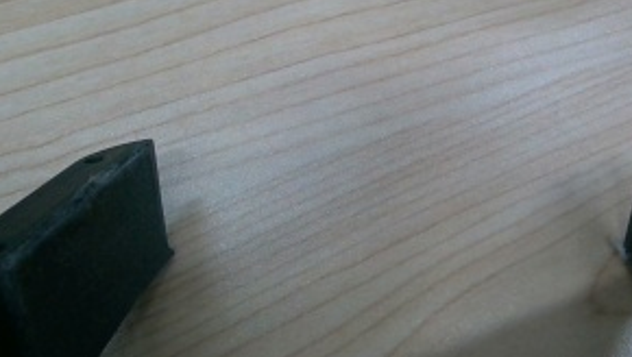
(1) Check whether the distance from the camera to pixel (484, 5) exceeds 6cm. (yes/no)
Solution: yes
